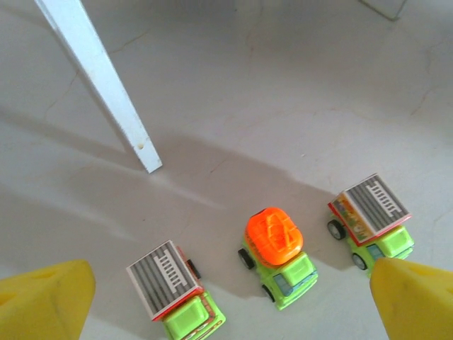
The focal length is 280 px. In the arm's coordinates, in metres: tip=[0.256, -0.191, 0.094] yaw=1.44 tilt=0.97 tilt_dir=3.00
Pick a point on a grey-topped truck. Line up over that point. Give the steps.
Grey-topped truck: pixel (173, 290)
Where the gripper would land: (230, 296)
Error right in the picture ≈ -0.027 m
Error up in the picture ≈ -0.001 m
Picture right, in the arm's axes = (cos(yaw), sin(yaw)) = (cos(1.44), sin(1.44)) = (0.130, 0.991)
Picture up, in the arm's axes = (-sin(yaw), cos(yaw)) = (-0.991, 0.130)
Move = error right × picture right + error up × picture up = -0.027 × (0.130, 0.991) + (-0.001) × (-0.991, 0.130) = (-0.003, -0.027) m
New position = tip + move = (0.256, -0.191) + (-0.003, -0.027) = (0.253, -0.218) m
Distance to move = √((-0.003)² + (-0.027)²) = 0.027 m
Already lined up (within 0.02 m)? 0.027 ≥ 0.02, so no
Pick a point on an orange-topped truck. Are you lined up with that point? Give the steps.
Orange-topped truck: pixel (276, 255)
Where the gripper would land: (230, 296)
Error right in the picture ≈ 0.023 m
Error up in the picture ≈ 0.016 m
Picture right, in the arm's axes = (cos(yaw), sin(yaw)) = (cos(1.44), sin(1.44)) = (0.130, 0.991)
Picture up, in the arm's axes = (-sin(yaw), cos(yaw)) = (-0.991, 0.130)
Move = error right × picture right + error up × picture up = 0.023 × (0.130, 0.991) + 0.016 × (-0.991, 0.130) = (-0.013, 0.025) m
New position = tip + move = (0.256, -0.191) + (-0.013, 0.025) = (0.243, -0.166) m
Distance to move = √((-0.013)² + 0.025²) = 0.028 m
Lined up (within 0.02 m)? 0.028 ≥ 0.02, so no
